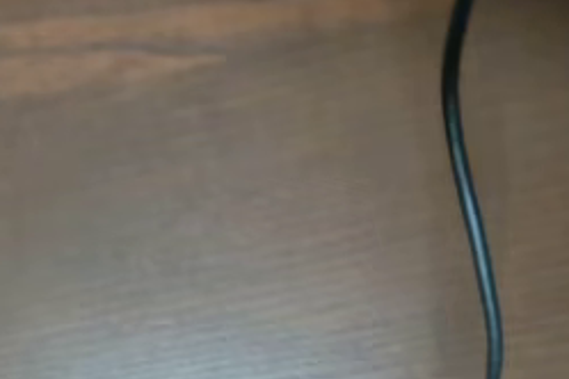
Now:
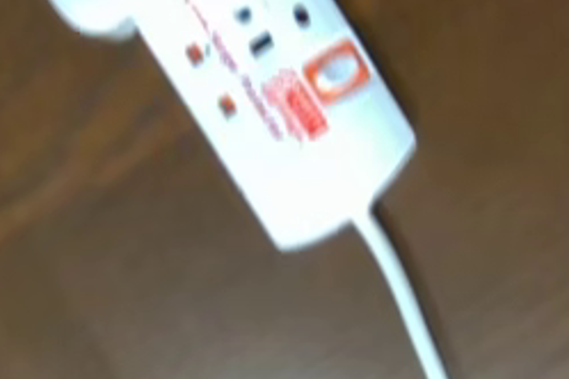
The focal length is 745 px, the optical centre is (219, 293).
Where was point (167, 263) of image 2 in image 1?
out of view
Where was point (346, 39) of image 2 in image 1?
out of view
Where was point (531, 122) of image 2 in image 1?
out of view
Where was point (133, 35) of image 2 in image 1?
out of view
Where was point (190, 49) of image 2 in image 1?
out of view
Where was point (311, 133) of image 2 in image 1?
out of view
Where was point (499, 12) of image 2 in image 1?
out of view
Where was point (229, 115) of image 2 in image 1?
out of view
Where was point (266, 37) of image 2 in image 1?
out of view
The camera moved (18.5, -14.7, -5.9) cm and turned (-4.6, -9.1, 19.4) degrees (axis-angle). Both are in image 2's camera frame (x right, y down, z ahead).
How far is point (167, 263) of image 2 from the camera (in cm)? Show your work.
Match in image 1: out of view, so can't triangulate
Depth ~ 31.7 cm
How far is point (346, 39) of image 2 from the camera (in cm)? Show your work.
Match in image 1: out of view, so can't triangulate
Depth ~ 26.7 cm
